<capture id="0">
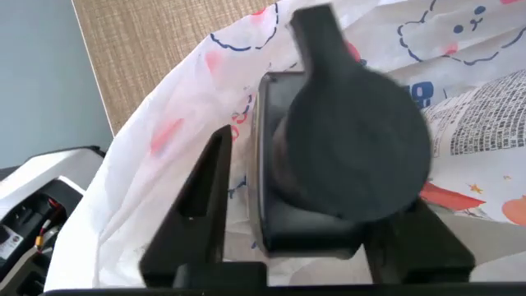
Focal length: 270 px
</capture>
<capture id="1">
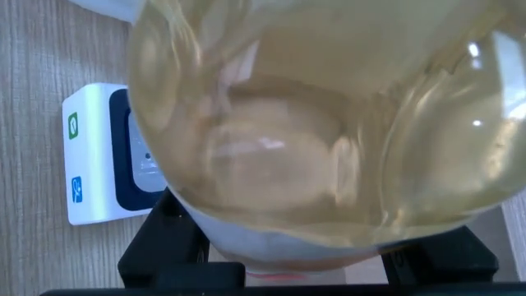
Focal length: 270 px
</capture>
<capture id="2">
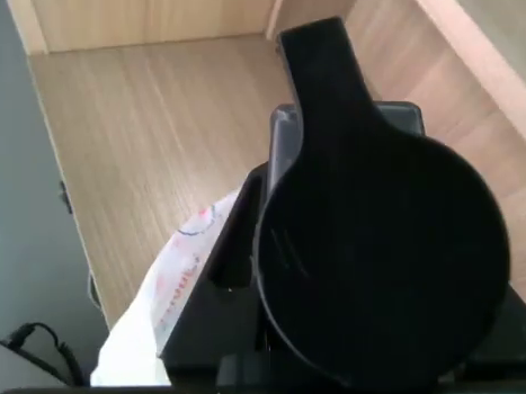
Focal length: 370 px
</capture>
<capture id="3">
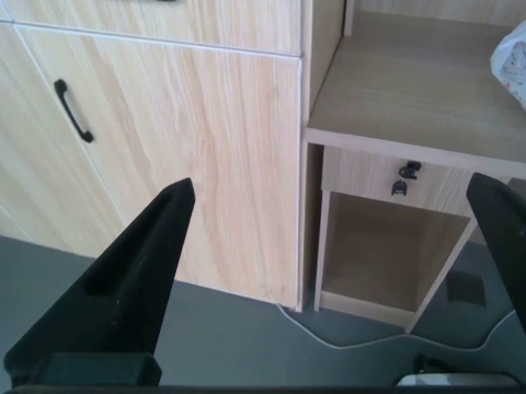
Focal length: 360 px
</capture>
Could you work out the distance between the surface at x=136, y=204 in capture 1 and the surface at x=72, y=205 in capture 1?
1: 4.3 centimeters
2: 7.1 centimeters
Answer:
1
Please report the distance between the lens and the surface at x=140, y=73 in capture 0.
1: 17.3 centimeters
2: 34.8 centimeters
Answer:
1
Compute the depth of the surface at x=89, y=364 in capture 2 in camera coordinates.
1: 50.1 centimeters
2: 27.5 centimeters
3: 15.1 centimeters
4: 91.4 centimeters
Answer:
4
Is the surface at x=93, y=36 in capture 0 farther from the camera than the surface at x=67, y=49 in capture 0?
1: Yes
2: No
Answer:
2
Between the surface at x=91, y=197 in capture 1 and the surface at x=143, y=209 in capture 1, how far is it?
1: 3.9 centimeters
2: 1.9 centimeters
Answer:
1
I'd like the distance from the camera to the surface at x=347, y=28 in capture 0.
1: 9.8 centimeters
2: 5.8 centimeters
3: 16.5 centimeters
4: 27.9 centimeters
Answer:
3
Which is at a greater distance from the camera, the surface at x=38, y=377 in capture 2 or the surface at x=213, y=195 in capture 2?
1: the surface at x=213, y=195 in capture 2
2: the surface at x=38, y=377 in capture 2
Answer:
2
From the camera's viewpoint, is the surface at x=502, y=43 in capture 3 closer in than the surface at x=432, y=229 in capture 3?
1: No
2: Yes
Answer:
2
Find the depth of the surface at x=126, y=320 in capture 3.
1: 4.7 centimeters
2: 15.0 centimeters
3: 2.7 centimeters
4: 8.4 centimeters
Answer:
4
